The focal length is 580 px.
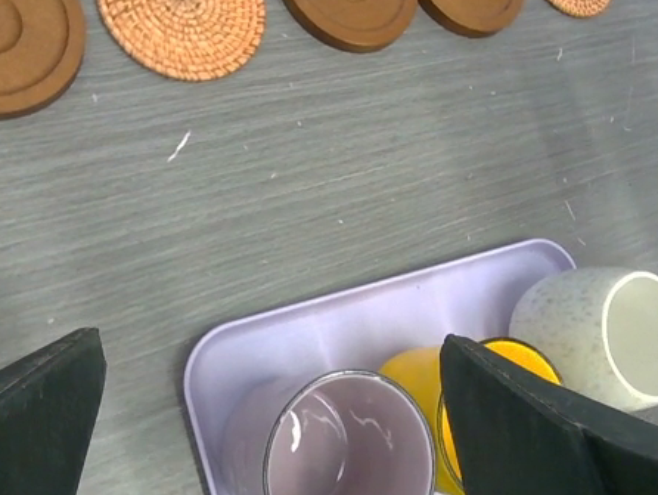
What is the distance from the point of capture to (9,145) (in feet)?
1.001

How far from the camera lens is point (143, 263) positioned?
0.323 m

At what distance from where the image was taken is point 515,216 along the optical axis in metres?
0.452

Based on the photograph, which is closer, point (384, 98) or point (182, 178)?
point (182, 178)

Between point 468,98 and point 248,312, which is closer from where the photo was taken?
point 248,312

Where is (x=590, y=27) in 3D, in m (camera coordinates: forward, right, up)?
(0.535, 0.228, 0.192)

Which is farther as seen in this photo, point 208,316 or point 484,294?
point 484,294

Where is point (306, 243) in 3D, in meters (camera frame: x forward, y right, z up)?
(0.371, -0.015, 0.003)

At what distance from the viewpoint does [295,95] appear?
0.391 metres

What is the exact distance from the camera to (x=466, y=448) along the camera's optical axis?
12.9 centimetres

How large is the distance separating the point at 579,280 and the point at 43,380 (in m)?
0.341

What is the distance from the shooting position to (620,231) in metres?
0.498

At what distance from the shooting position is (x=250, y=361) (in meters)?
0.335

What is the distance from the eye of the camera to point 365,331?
37.2 cm

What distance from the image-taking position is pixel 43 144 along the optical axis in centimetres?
31.3

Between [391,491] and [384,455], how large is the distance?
0.020 m

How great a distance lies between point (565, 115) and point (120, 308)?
38.9 centimetres

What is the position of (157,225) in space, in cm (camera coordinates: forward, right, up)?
(33.1, -10.0, 1.3)

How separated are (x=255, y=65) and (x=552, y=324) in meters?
0.251

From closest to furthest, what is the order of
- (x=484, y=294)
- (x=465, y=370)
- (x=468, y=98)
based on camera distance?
(x=465, y=370) < (x=484, y=294) < (x=468, y=98)

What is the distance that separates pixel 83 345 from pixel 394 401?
0.185 meters

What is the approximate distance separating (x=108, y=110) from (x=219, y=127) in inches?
2.64

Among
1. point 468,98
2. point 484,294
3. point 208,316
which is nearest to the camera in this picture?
point 208,316
